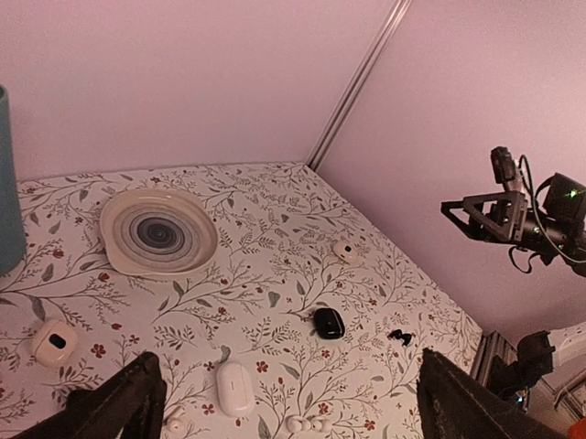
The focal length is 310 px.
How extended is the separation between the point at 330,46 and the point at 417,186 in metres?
0.422

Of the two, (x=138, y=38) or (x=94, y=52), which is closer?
(x=94, y=52)

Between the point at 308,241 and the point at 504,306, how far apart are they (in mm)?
552

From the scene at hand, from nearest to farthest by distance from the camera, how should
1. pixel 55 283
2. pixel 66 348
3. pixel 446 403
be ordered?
pixel 446 403
pixel 66 348
pixel 55 283

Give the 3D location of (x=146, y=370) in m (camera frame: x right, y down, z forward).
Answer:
(-0.044, 0.048, 0.081)

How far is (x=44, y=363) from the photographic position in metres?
0.220

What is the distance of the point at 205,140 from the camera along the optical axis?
633 mm

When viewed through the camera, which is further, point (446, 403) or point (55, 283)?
point (55, 283)

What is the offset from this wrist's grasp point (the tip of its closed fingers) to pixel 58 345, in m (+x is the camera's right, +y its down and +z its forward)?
(-0.234, 0.079, 0.142)

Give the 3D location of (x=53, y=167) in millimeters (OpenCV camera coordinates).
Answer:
(-399, -81, 419)

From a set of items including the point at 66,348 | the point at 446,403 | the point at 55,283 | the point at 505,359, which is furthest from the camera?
the point at 505,359

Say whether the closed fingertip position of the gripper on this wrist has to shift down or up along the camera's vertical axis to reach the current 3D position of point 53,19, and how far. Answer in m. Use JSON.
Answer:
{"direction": "up", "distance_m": 0.314}

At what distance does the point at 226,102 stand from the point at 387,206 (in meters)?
0.514

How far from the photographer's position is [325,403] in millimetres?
350

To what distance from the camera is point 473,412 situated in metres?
0.058

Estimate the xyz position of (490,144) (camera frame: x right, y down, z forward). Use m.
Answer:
(0.484, -0.173, 0.638)

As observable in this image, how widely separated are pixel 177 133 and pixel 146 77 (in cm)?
14.2

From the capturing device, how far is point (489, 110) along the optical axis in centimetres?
62.2

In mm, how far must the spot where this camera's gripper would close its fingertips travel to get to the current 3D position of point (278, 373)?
306

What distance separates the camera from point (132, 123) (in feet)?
1.592

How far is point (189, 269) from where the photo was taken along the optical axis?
0.421 m

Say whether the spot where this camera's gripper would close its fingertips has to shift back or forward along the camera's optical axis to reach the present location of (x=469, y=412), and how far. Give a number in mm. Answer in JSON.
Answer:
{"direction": "back", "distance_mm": 34}

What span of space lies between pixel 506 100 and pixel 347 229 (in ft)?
1.681

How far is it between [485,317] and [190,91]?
2.882ft

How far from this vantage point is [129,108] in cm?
46.1

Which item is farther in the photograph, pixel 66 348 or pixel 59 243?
pixel 59 243

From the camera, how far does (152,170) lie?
0.573 m
